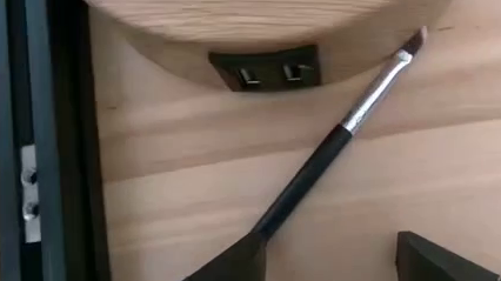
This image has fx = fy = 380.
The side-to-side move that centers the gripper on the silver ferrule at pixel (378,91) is 1.4 centimeters right.
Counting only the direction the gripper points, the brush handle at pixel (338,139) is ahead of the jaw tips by 1.5 centimeters.
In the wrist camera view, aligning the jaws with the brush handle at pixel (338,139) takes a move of 0.2 centimeters right and 2.9 centimeters up.
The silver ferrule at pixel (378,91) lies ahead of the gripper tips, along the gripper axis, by 2.1 centimeters.
